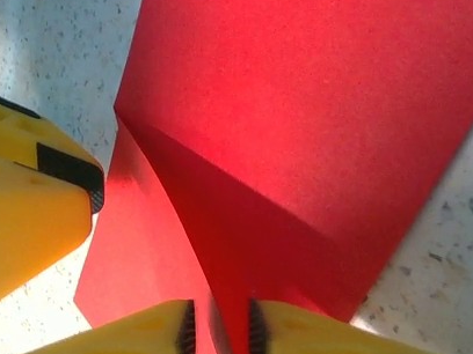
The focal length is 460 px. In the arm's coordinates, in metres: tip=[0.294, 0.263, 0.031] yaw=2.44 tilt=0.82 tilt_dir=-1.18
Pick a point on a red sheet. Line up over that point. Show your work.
Red sheet: pixel (334, 22)
Spot straight below the gripper: (289, 287)
Gap right in the picture ≈ 0.011 m
Gap up in the picture ≈ 0.061 m
Picture right, in the arm's axes = (cos(yaw), sin(yaw)) = (cos(2.44), sin(2.44)) = (-0.764, 0.645)
Picture up, in the arm's axes = (-sin(yaw), cos(yaw)) = (-0.645, -0.764)
Move = gap right × picture right + gap up × picture up = 0.011 × (-0.764, 0.645) + 0.061 × (-0.645, -0.764) = (-0.048, -0.040) m
Target = tip + move = (0.294, 0.263) + (-0.048, -0.040) = (0.246, 0.223) m
Length of the move = √((-0.048)² + (-0.040)²) = 0.062 m
Lined up to begin with (within 0.02 m)? 0.062 ≥ 0.02, so no
